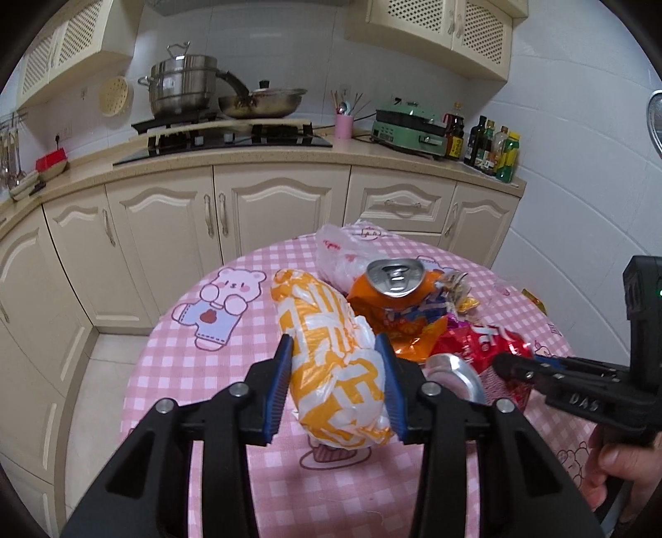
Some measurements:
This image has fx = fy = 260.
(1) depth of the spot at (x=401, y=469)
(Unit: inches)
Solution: It's 6.0 in away.
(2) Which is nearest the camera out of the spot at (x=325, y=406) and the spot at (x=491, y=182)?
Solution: The spot at (x=325, y=406) is in front.
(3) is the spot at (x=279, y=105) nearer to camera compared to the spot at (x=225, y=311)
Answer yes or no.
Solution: no
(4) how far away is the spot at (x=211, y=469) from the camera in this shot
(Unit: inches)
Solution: About 1.7 in from the camera.
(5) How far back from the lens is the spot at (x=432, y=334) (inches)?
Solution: 8.8 in, roughly.
